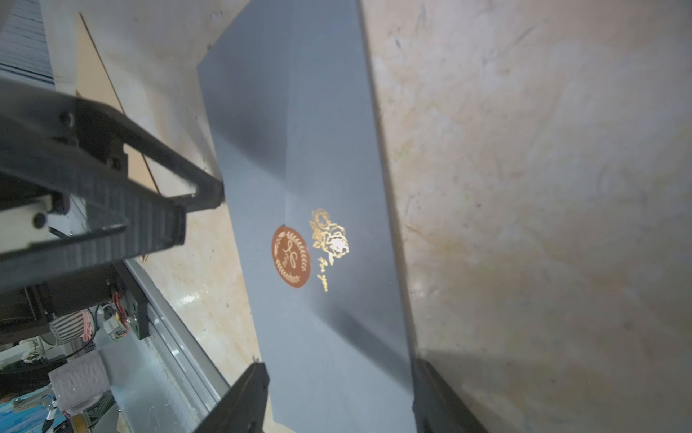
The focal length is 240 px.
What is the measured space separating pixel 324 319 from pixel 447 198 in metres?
0.077

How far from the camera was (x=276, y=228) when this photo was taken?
12.6cm

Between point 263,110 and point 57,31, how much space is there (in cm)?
38.5

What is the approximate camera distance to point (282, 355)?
14.5cm

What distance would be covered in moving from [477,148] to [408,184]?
2.2cm

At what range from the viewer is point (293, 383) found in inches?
5.67

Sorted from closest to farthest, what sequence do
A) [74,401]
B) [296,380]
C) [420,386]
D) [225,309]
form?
1. [420,386]
2. [296,380]
3. [225,309]
4. [74,401]

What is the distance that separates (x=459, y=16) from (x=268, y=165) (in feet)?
0.298

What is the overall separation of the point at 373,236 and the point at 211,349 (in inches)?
7.61

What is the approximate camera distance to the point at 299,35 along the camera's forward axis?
95 mm

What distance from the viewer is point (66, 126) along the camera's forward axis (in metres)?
0.119

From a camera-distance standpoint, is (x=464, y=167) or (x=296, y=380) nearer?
(x=464, y=167)

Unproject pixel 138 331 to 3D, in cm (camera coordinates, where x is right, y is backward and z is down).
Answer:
(-25.0, -29.9, 11.7)

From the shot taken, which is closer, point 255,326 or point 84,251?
point 84,251

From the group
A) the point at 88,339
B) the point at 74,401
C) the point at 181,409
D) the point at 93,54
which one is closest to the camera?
the point at 93,54

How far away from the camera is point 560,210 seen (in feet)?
0.200

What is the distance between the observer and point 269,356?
0.506 feet

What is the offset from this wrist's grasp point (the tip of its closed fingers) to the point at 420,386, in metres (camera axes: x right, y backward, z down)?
(0.027, 0.010, 0.000)

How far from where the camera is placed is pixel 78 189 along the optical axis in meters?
0.071

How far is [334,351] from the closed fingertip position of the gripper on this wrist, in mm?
24

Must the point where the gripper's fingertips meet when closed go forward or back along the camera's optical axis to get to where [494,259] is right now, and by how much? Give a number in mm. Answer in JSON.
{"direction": "back", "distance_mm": 24}

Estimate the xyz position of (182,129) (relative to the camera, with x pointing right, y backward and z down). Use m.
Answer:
(-0.107, -0.163, -0.063)

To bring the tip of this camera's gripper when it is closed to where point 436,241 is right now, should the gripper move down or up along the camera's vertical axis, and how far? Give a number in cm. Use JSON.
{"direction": "up", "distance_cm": 4.7}

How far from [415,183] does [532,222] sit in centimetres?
3.3

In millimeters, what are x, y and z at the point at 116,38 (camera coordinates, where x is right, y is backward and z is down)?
(-181, -196, -144)

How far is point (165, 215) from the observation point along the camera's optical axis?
81 mm

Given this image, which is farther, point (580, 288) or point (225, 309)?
point (225, 309)
